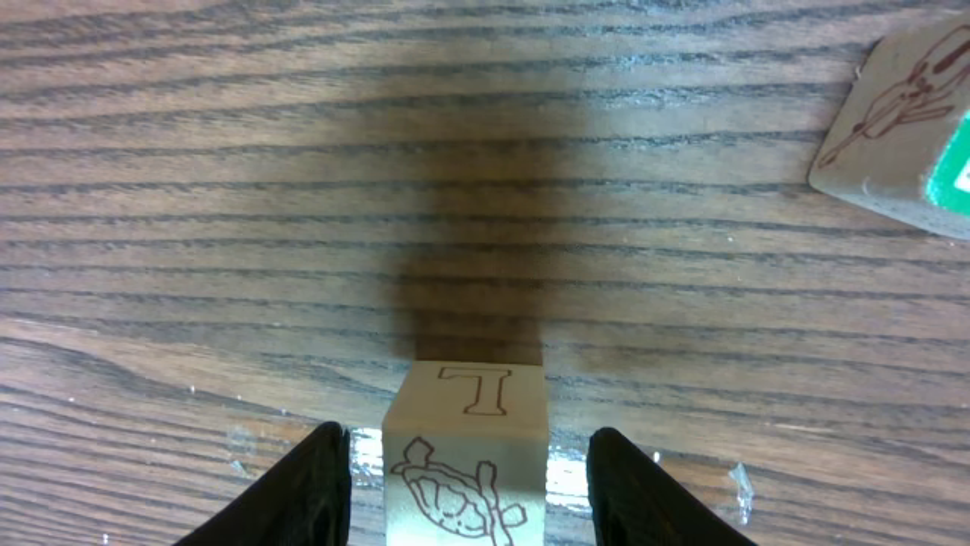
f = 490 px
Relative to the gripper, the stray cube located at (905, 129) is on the right.
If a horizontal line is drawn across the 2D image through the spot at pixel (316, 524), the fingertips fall above it.
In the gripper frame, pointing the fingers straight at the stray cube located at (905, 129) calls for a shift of 67 mm to the right and 60 mm up.
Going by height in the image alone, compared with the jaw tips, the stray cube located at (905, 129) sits higher.
